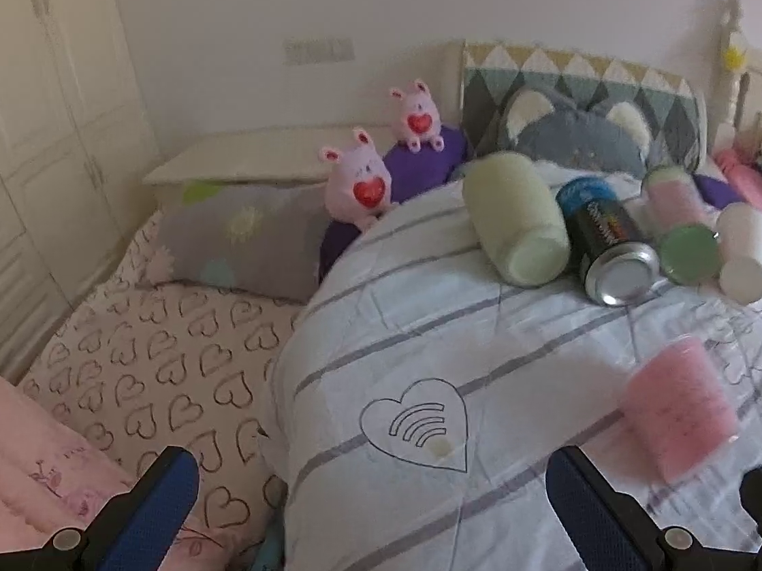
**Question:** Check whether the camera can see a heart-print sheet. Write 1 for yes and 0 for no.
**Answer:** 1

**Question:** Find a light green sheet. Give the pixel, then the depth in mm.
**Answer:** I can't answer that: there isn't a light green sheet in the photo.

